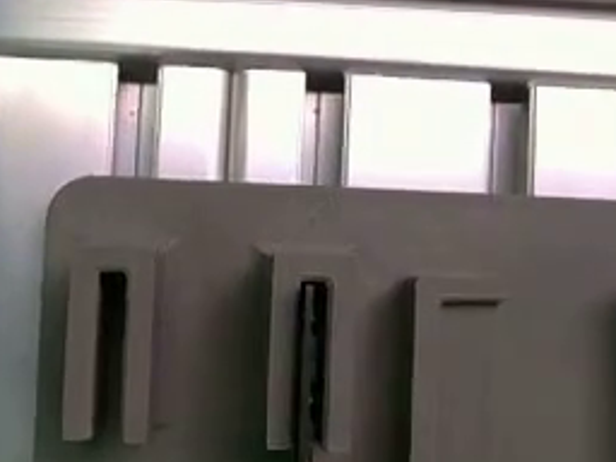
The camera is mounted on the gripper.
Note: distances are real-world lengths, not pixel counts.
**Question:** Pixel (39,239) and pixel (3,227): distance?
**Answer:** 0.8 centimetres

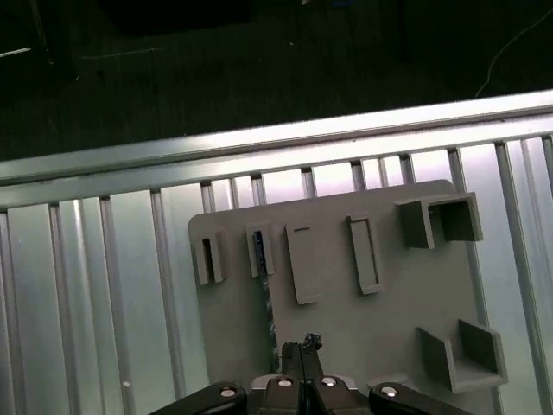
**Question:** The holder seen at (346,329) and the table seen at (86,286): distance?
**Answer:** 20.0 centimetres

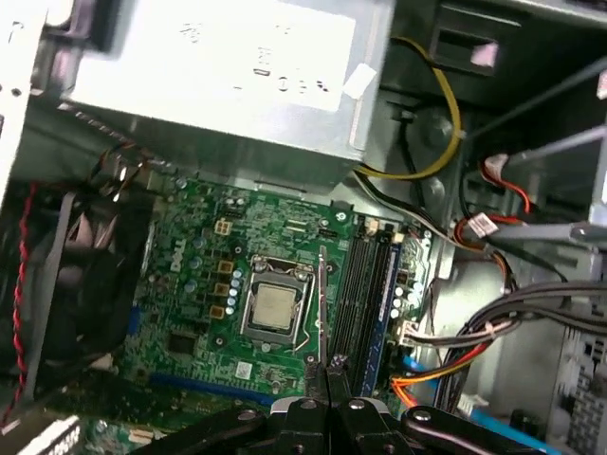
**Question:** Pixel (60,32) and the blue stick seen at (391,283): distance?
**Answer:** 25.2 centimetres

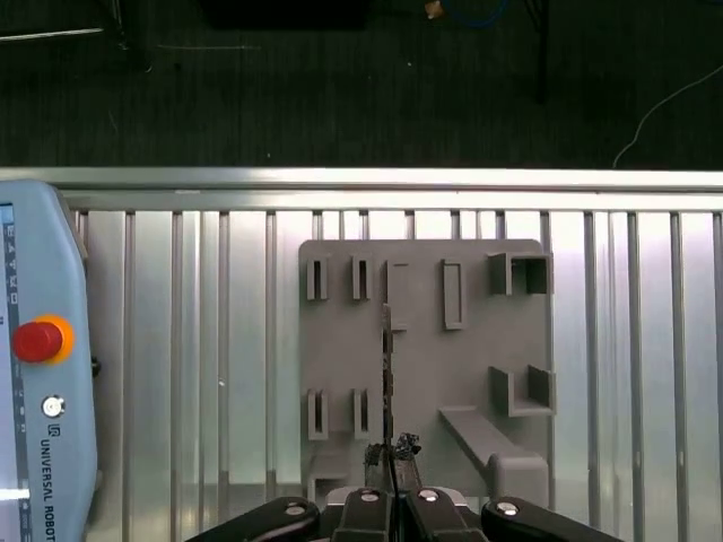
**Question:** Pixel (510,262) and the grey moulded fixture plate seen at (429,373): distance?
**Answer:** 11.3 centimetres

